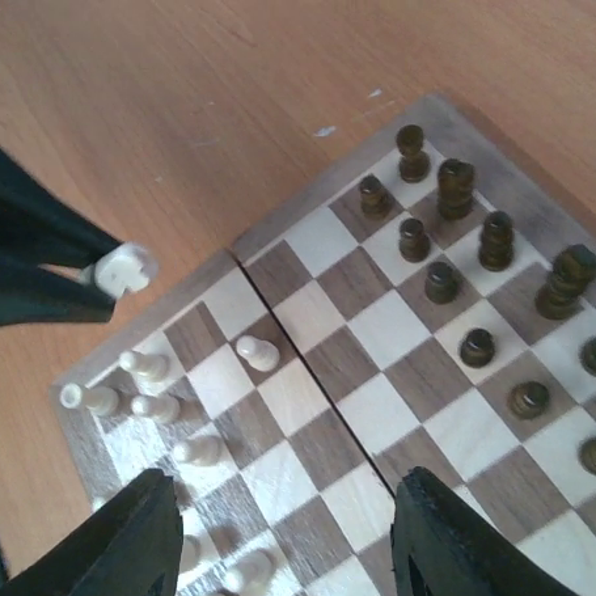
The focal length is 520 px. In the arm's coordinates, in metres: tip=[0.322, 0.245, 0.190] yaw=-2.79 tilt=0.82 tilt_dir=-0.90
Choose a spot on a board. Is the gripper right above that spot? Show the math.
Board: at (329, 288)
Going straight down, the gripper lands at: (392, 489)
Gap right in the image ≈ -0.027 m
Gap up in the image ≈ 0.100 m
Image right, in the arm's axes = (cos(yaw), sin(yaw)) = (cos(-2.79), sin(-2.79)) = (-0.939, -0.344)
Image up, in the arm's axes = (-sin(yaw), cos(yaw)) = (0.344, -0.939)
Move = gap right × image right + gap up × image up = -0.027 × (-0.939, -0.344) + 0.100 × (0.344, -0.939) = (0.060, -0.085) m
Goal = tip + move = (0.322, 0.245) + (0.060, -0.085) = (0.382, 0.160) m
Length of the move = √(0.060² + (-0.085)²) = 0.104 m
Lined up (within 0.02 m)? 0.104 ≥ 0.02, so no
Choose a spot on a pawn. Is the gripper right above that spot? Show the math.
Pawn: at (414, 164)
Going straight down, the gripper lands at: (392, 489)
Gap right in the image ≈ 0.022 m
Gap up in the image ≈ 0.156 m
Image right, in the arm's axes = (cos(yaw), sin(yaw)) = (cos(-2.79), sin(-2.79)) = (-0.939, -0.344)
Image up, in the arm's axes = (-sin(yaw), cos(yaw)) = (0.344, -0.939)
Move = gap right × image right + gap up × image up = 0.022 × (-0.939, -0.344) + 0.156 × (0.344, -0.939) = (0.033, -0.154) m
Goal = tip + move = (0.322, 0.245) + (0.033, -0.154) = (0.355, 0.091) m
Length of the move = √(0.033² + (-0.154)²) = 0.157 m
Lined up (within 0.02 m)? 0.157 ≥ 0.02, so no
